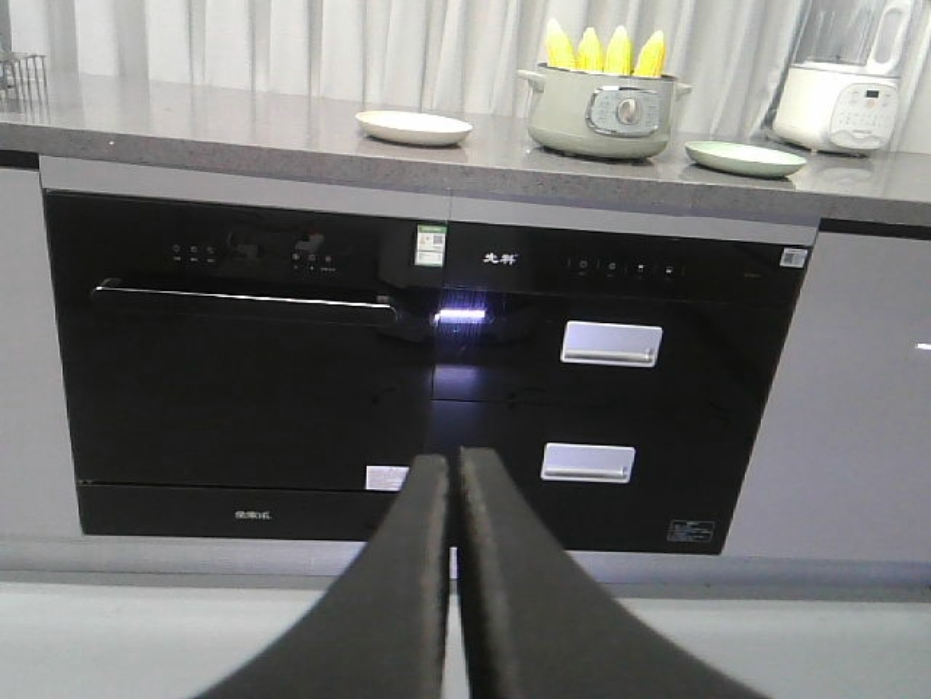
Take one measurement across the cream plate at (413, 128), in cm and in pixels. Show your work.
Actual span ≈ 17.4 cm
Endpoints: (359, 124), (468, 132)
Apparent span = sqrt((468 - 359)^2 + (132 - 124)^2) = 109 px
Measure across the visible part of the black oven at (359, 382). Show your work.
Actual span ≈ 115.8 cm
Endpoints: (63, 362), (761, 411)
Apparent span = sqrt((761 - 63)^2 + (411 - 362)^2) = 700 px
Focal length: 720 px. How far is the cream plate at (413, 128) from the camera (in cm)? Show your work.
Depth = focal length * actual span / apparent span = 720 * 17.4 / 109 = 114.9 cm
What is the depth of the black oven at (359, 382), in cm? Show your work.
Depth = focal length * actual span / apparent span = 720 * 115.8 / 700 = 119.1 cm
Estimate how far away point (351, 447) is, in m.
1.24
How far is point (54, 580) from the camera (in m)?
1.31
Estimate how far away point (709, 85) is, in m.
1.70
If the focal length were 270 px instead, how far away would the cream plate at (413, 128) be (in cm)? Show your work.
Depth = focal length * actual span / apparent span = 270 * 17.4 / 109 = 43.1 cm
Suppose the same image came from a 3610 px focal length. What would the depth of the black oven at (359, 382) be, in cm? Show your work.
Depth = focal length * actual span / apparent span = 3610 * 115.8 / 700 = 597.2 cm
